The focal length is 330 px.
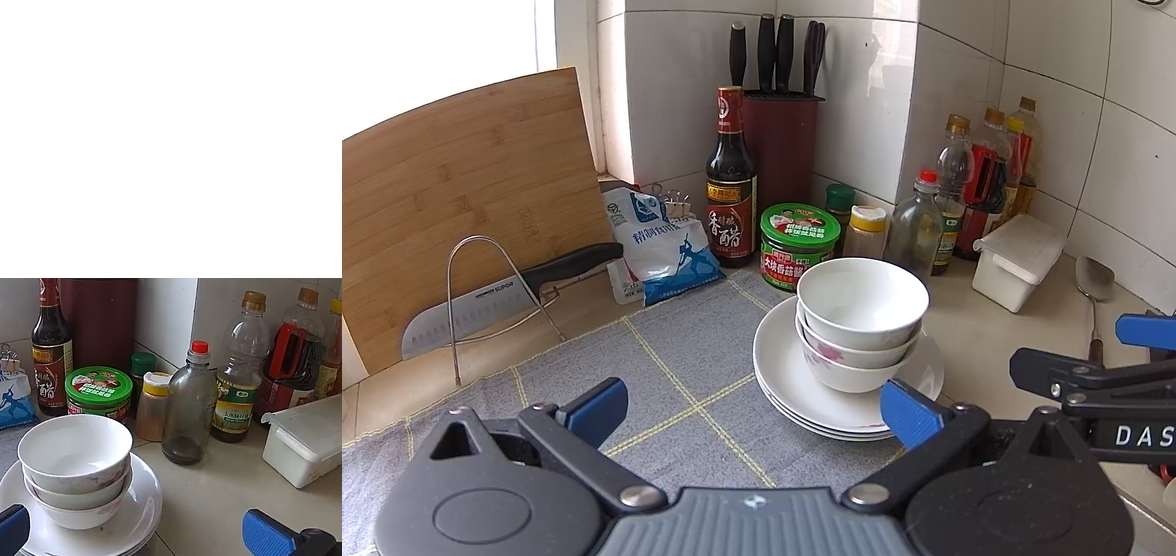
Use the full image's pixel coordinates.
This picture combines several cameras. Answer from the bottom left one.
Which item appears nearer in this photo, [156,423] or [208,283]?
[208,283]

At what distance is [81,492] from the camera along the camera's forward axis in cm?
28.0

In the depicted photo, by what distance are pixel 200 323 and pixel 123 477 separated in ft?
0.865

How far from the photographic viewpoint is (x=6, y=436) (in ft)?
1.572

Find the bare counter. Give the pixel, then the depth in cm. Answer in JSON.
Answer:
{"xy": [237, 497], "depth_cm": 43.4}

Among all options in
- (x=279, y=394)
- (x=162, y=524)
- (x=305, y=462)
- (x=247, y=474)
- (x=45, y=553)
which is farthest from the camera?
(x=279, y=394)

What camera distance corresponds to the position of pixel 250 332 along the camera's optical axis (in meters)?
0.465

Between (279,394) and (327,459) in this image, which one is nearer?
(327,459)

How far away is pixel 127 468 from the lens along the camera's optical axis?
12.17 inches

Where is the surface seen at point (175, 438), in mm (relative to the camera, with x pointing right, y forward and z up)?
(6, 465, -30)

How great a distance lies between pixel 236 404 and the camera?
502 millimetres

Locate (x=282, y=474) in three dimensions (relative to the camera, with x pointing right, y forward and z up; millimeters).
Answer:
(170, 478, -85)

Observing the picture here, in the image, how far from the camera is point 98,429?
0.353 metres

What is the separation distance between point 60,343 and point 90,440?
0.214 meters

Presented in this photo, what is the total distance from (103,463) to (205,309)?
262 mm

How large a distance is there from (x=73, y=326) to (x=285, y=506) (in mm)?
427

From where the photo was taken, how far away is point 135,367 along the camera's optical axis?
0.526 meters

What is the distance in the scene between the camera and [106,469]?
279 millimetres
